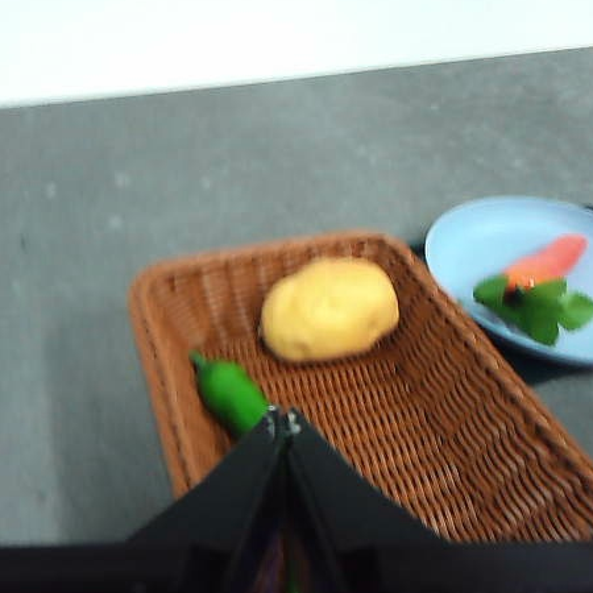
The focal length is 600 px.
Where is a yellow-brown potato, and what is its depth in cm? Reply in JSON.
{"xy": [330, 310], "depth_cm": 36.4}
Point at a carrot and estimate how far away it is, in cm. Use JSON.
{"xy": [550, 264], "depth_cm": 46.5}
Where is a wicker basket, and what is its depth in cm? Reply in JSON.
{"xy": [428, 413], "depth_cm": 37.4}
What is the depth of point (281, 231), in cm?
53.6
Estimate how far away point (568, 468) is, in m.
0.296
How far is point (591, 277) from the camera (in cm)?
49.9
